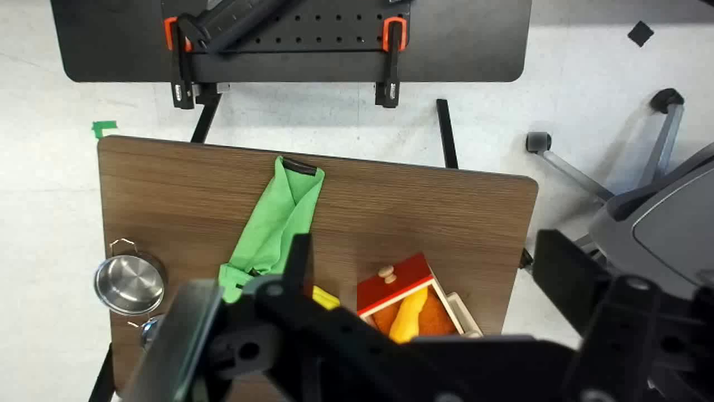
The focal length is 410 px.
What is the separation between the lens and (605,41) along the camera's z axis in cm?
113.8

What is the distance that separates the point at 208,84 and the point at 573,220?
1184mm

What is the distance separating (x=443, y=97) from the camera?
1.174m

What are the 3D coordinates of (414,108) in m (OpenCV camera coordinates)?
(0.164, -0.271, 1.182)

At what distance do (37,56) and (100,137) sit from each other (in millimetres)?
262

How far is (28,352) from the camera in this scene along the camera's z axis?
142.9 centimetres

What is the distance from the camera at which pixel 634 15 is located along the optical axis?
1119 mm

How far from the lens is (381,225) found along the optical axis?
586mm

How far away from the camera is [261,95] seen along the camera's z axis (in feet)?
3.819

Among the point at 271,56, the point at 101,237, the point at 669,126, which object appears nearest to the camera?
the point at 271,56

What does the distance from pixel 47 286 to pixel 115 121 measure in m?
0.623

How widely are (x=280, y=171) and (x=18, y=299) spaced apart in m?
1.368

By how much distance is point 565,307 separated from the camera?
146 millimetres

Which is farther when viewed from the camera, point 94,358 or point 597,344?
point 94,358

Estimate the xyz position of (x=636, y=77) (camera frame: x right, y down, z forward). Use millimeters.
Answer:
(798, -354, 1169)

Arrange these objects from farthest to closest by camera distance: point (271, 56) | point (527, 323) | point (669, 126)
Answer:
point (527, 323) > point (669, 126) > point (271, 56)

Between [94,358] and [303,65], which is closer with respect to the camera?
[303,65]

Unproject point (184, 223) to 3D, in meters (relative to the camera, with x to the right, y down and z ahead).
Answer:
(-0.249, 0.032, 0.592)

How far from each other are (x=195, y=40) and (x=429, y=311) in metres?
0.453

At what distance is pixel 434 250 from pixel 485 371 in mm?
518

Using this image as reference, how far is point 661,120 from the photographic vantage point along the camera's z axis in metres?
1.210

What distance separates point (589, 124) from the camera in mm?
1208

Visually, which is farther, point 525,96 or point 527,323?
point 527,323
